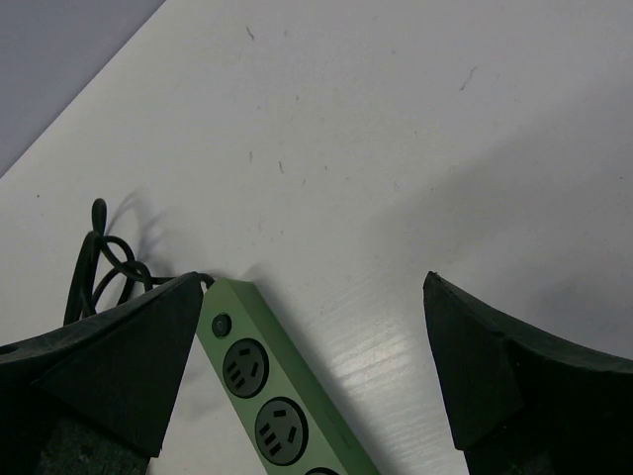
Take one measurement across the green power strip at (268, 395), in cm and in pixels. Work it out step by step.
Actual span ≈ 5.3 cm
Edges: (238, 416), (310, 369)
Span in the image = √((310 − 238)² + (416 − 369)²) = 86 px
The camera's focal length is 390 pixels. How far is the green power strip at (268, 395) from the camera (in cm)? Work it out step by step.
Depth = focal length × actual span ÷ span in the image = 390 × 5.3 ÷ 86 = 24.0 cm
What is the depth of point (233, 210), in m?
0.327
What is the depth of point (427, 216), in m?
0.242
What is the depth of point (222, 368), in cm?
25.5
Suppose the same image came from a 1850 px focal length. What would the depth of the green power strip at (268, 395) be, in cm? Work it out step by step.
Depth = focal length × actual span ÷ span in the image = 1850 × 5.3 ÷ 86 = 114.0 cm
